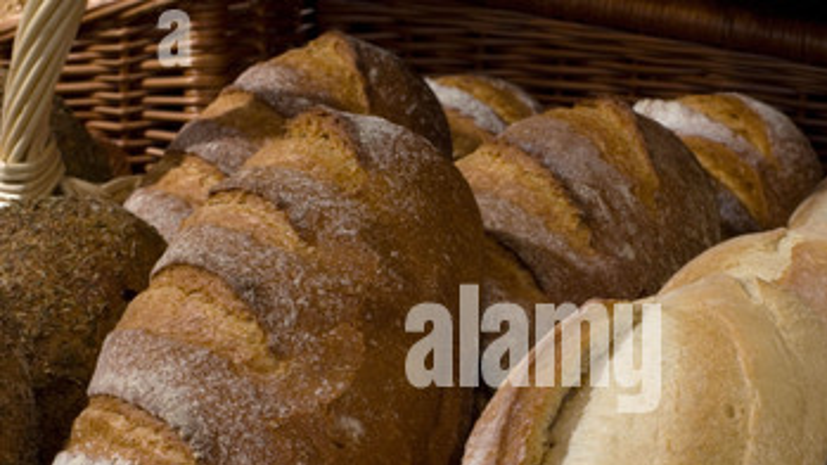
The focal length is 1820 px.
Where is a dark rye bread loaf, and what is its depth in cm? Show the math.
Location: (268, 112)
Edges: (126, 202), (406, 65)
Size in the image = sqrt((406 - 126)^2 + (202 - 65)^2) = 312 px
True size ≈ 15.4 cm
Distance from the camera = focal length * true size / size in the image = 1820 * 15.4 / 312 = 89.8 cm
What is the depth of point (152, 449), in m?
0.682
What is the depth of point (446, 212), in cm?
76.6
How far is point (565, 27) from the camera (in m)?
1.090
